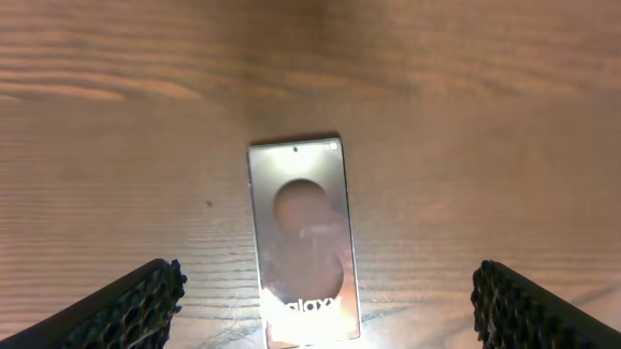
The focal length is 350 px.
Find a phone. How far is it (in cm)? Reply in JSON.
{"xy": [298, 182], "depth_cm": 27.6}
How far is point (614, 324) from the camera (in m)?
0.317
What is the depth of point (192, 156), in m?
0.277
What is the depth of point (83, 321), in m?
0.063
